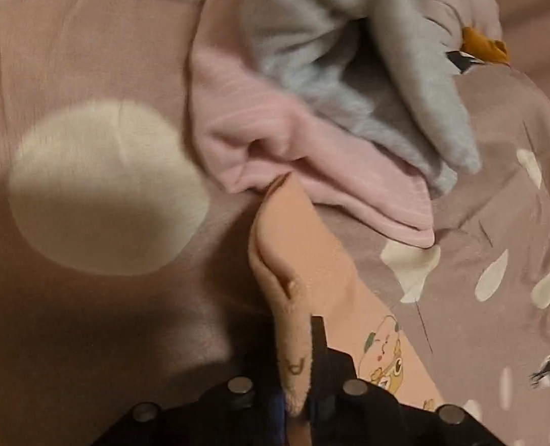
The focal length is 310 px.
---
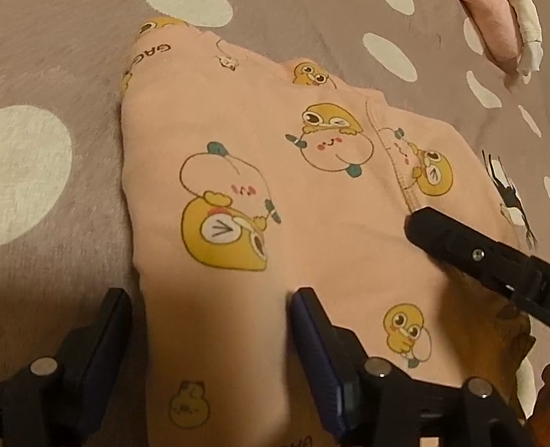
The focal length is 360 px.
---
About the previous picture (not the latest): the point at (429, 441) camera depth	2.2 in
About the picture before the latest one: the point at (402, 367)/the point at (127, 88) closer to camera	The point at (127, 88)
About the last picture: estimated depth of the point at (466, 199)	6.8 in
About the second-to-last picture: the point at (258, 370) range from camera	3.2 in
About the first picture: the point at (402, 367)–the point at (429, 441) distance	3.7 in
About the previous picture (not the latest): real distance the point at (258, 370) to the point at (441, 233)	8.3 in
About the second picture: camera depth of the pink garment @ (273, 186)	5.4 in
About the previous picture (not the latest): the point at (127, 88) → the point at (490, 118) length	15.0 in
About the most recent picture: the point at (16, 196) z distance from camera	4.3 in
